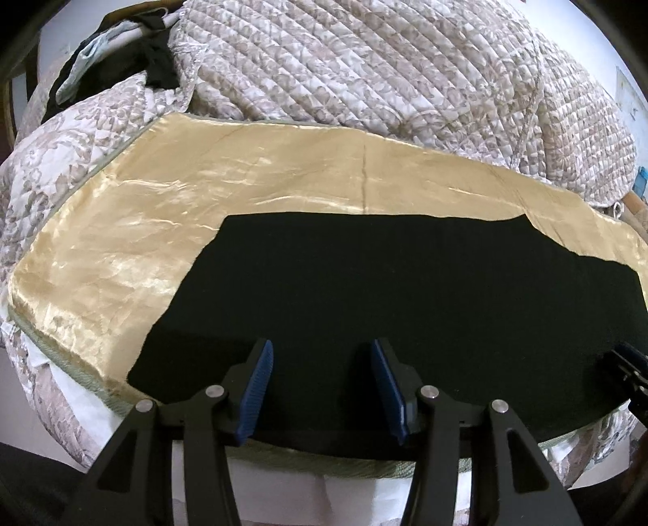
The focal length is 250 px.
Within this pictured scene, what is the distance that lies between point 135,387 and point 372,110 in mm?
534

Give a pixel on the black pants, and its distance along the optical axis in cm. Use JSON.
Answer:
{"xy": [385, 291], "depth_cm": 15.0}

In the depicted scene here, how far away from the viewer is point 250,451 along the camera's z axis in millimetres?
96

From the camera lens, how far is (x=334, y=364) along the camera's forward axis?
11.9 centimetres

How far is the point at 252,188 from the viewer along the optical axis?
253mm

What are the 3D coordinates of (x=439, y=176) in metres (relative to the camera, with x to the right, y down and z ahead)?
(0.170, -0.143, 0.304)

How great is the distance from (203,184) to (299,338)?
0.227 metres

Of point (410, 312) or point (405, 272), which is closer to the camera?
point (410, 312)

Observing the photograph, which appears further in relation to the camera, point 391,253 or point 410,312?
point 391,253

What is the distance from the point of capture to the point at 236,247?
0.176 metres

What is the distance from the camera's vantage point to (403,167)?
308 mm

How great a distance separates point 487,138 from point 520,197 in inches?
8.64

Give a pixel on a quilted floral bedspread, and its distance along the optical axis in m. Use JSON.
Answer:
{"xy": [365, 69], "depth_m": 0.363}

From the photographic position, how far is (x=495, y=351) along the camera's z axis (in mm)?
121

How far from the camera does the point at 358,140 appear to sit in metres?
0.369

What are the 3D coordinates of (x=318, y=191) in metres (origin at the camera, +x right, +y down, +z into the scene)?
(-0.001, -0.086, 0.240)

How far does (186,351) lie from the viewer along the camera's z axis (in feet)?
0.386

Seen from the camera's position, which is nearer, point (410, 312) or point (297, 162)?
point (410, 312)

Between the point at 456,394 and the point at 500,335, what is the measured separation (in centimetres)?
5.6

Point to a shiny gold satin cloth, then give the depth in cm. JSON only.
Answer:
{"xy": [162, 227], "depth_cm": 19.3}
